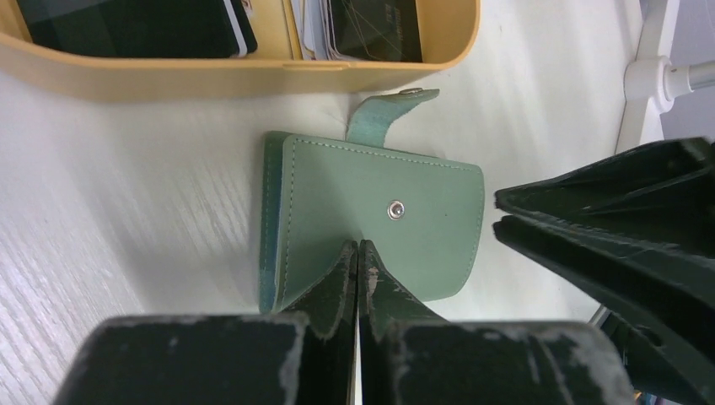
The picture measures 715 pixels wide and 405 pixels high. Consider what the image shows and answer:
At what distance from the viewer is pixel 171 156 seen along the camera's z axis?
0.434ft

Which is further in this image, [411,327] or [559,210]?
[559,210]

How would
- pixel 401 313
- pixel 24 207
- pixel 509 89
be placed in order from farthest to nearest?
pixel 509 89
pixel 24 207
pixel 401 313

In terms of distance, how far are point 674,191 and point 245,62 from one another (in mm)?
165

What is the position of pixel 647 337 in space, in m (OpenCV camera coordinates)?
(0.119, 0.056, 0.151)

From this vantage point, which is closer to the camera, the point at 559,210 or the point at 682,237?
the point at 682,237

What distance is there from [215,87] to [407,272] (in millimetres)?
111

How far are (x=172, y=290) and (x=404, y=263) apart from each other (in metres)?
0.095

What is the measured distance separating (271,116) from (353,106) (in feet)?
0.140

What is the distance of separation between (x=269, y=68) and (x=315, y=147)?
0.040m

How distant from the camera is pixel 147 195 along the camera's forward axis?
0.420ft

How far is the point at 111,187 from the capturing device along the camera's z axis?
122 millimetres

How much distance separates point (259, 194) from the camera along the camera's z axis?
0.151m

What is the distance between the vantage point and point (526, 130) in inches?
10.38

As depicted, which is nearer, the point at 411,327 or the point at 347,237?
the point at 411,327

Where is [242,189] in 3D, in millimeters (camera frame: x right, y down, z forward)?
(-49, -6, 147)

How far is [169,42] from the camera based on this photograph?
0.117 m

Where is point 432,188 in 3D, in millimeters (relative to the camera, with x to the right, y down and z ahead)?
(33, -7, 172)

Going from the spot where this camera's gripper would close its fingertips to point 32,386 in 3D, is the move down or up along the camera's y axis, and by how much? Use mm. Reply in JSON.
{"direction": "down", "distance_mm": 37}

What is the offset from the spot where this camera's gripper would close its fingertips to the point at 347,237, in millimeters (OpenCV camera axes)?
(-4, -5, 3)

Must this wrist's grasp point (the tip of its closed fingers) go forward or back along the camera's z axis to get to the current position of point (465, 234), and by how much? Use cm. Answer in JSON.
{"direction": "forward", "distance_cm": 3.3}

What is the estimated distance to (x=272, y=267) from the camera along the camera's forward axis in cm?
14.5

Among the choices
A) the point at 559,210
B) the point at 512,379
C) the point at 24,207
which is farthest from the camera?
the point at 559,210

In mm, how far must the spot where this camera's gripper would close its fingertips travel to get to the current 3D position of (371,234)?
11

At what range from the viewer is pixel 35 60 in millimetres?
83

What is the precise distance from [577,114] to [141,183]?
323mm

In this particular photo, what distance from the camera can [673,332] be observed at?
140 millimetres
